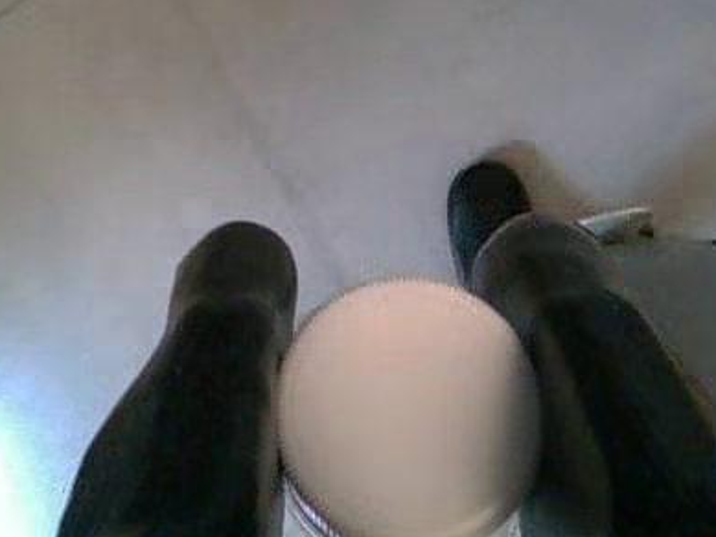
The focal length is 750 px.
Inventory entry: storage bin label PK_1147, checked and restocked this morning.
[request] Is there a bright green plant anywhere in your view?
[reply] No, I don't see any green plant.
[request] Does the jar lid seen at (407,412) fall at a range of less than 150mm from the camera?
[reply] yes
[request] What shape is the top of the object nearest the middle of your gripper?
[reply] Its top is round, like a disc.
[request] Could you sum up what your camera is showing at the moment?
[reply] I see two dark gripper fingers with a beige, lid-like object between them, above a pale, smooth surface. On the right there is a flat grey area with something shiny near its edge, and bright light comes in at the lower left.
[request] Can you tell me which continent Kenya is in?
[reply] Kenya is in Africa.
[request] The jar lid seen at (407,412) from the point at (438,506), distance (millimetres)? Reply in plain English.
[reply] Close to 9mm.
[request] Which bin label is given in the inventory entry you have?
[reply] PK_1147
